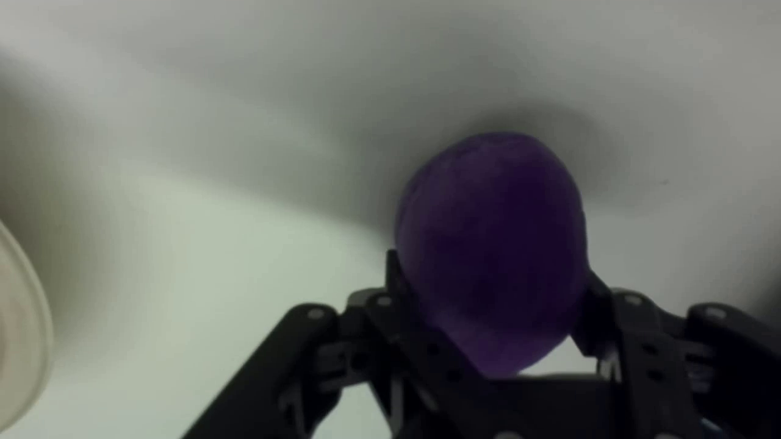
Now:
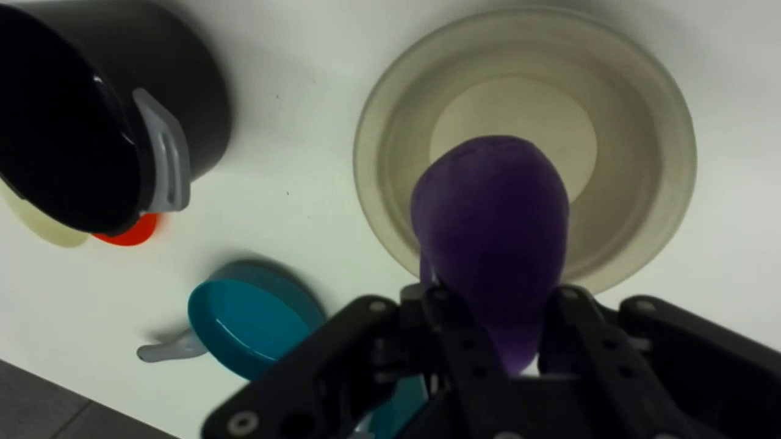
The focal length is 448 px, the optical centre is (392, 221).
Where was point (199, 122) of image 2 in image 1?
out of view
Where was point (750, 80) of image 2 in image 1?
[129, 119]
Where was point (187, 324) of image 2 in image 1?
out of view
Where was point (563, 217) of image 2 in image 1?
moved
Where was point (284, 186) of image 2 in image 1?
out of view
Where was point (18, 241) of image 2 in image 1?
out of view
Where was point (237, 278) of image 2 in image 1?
out of view
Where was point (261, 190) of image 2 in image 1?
out of view
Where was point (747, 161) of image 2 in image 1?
[182, 221]
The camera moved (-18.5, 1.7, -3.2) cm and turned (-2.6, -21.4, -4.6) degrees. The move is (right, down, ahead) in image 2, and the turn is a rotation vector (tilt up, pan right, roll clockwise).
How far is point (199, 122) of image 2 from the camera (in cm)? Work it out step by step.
In image 1: out of view, so can't triangulate
Depth ~ 23.9 cm
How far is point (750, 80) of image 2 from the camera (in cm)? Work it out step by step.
In image 1: (129, 119)
Lens distortion: small
With the camera's turn undone = (129, 119) rotated by (2.6, 21.4, 4.6) degrees = (327, 99)
Shift in x = 327 - 750 = -423 px
Pixels from centre = 327 - 392 = -65 px
Depth = (focal length * move right - pixels from centre * move ahead) / shift = (448 * (-18.5) - (-65) * (-3.2)) / (-423) = (-8288 - 208) / (-423) = -8496 / (-423) = 20.1 cm
